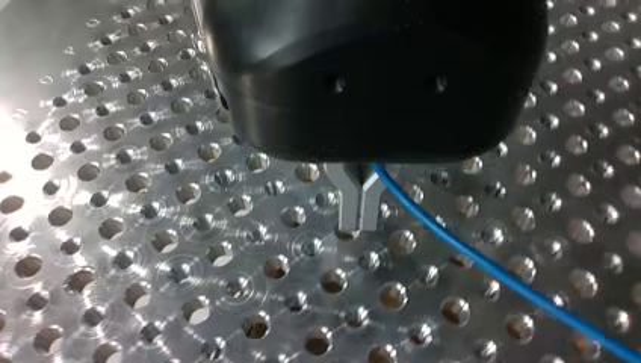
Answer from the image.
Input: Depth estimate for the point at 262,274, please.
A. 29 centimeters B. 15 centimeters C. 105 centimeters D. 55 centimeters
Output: B.
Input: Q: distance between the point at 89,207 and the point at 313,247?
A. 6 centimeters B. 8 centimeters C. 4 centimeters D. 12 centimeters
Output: B.
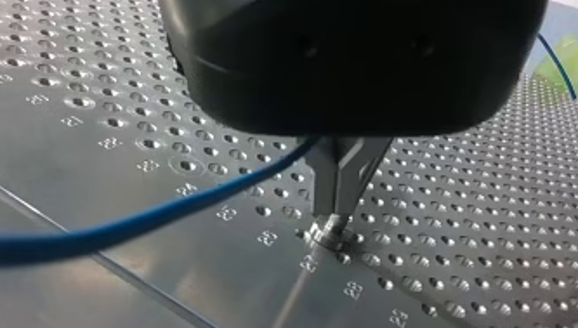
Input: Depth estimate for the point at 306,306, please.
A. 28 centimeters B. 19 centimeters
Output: B.
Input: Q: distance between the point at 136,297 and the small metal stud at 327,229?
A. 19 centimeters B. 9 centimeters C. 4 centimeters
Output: B.
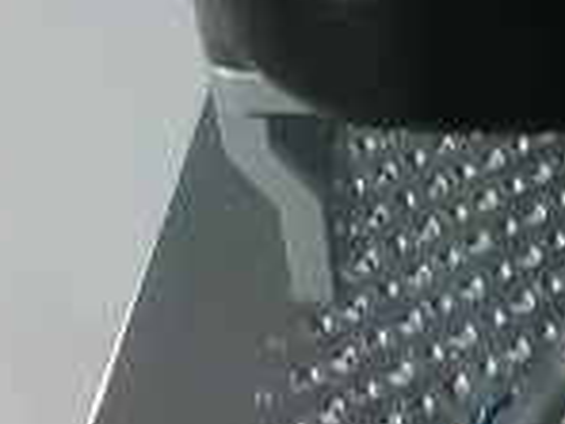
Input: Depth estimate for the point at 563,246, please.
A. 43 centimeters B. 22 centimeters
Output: A.
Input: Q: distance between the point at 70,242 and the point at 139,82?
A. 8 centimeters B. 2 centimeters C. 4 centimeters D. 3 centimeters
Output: A.
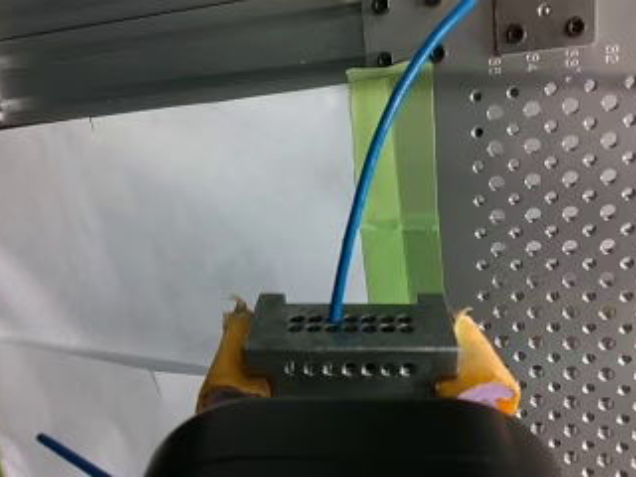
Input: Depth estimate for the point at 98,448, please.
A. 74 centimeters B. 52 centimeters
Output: B.
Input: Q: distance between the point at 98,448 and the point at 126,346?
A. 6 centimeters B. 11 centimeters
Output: B.
